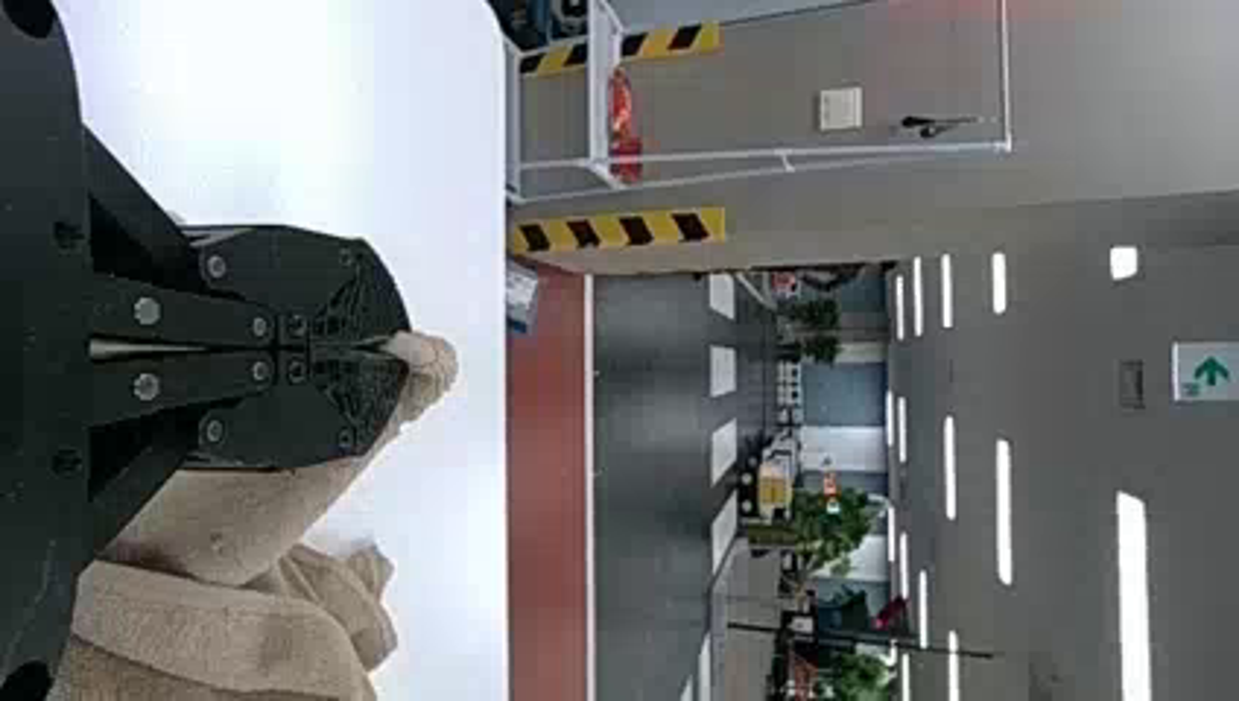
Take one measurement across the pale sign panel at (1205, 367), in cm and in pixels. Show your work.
Real size ≈ 22.3 cm
Edge pixels: (1205, 343), (1205, 401)
Size in pixels = 401 - 343 = 58 px
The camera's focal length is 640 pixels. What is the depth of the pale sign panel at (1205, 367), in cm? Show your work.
Depth = focal length × real size / size in pixels = 640 × 22.3 / 58 = 246.1 cm
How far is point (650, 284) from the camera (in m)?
4.34
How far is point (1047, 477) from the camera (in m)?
4.61
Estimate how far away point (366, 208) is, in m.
0.43
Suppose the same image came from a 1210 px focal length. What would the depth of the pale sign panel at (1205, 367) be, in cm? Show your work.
Depth = focal length × real size / size in pixels = 1210 × 22.3 / 58 = 465.2 cm
